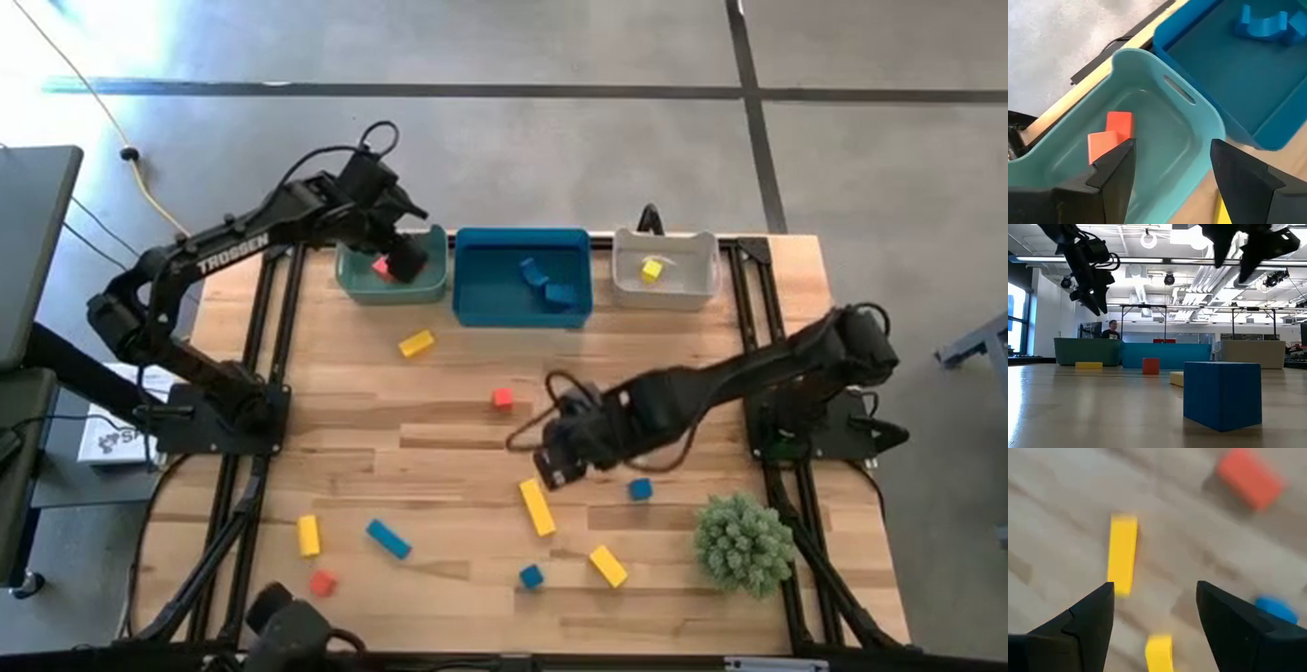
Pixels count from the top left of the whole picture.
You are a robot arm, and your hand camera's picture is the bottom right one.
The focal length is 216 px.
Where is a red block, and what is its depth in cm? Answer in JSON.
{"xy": [1251, 475], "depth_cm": 20.3}
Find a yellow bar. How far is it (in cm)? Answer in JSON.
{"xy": [1122, 554], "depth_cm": 25.4}
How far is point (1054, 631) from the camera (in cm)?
6.0
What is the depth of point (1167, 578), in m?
0.260
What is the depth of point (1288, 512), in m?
0.214
